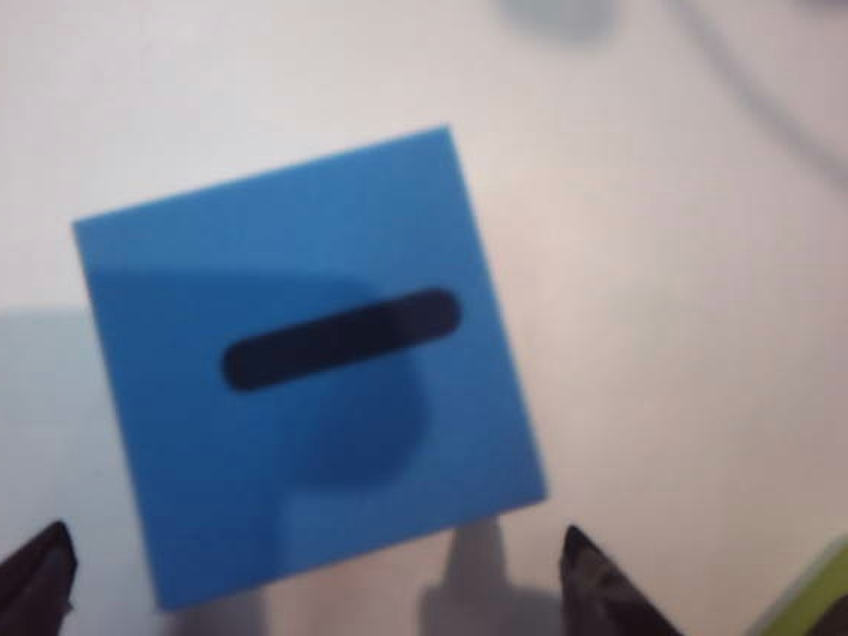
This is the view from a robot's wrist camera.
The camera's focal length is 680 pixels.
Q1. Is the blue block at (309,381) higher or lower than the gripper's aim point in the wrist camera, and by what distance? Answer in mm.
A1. Up: 26 millimeters

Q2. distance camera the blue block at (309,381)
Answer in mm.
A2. About 86 millimeters

